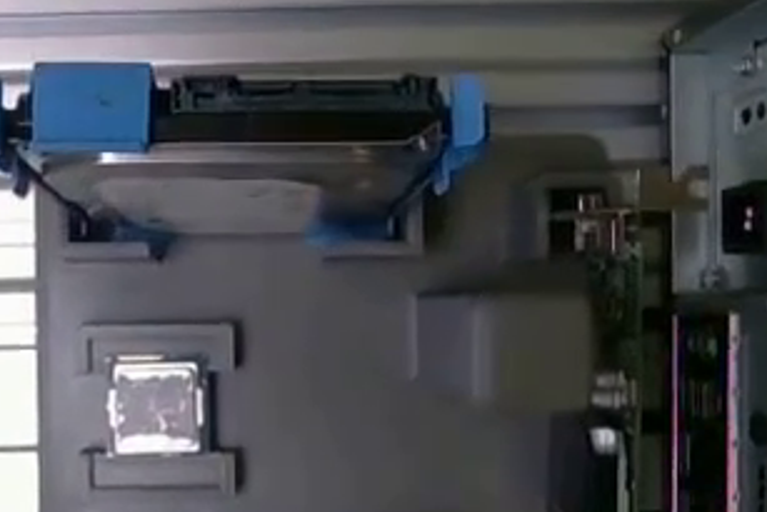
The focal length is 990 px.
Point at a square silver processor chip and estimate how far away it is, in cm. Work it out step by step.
Position in the image: (156, 395)
Edge pixels: (157, 358), (157, 455)
Size in the image = 455 - 358 = 97 px
True size: about 3.5 cm
Distance from the camera = focal length * true size / size in the image = 990 * 3.5 / 97 = 35.7 cm
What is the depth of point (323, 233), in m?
0.357
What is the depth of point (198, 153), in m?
0.225
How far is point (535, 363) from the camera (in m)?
0.234
